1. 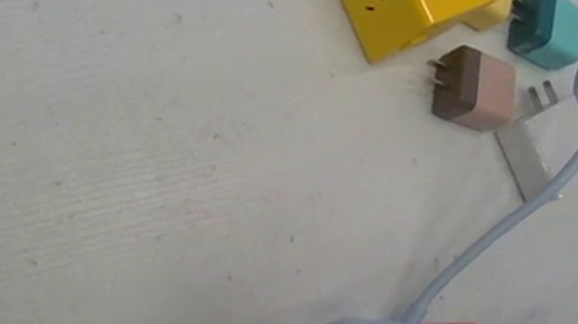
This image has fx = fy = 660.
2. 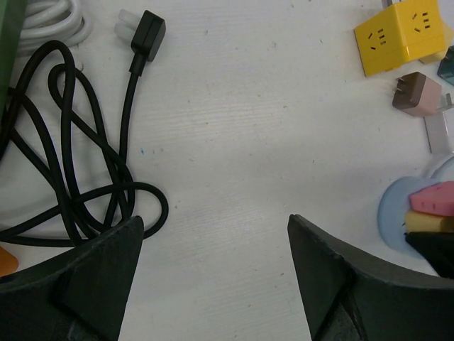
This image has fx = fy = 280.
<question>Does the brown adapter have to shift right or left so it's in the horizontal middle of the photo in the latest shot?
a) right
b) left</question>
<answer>b</answer>
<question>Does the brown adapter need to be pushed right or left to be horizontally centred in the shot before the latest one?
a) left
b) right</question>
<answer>a</answer>
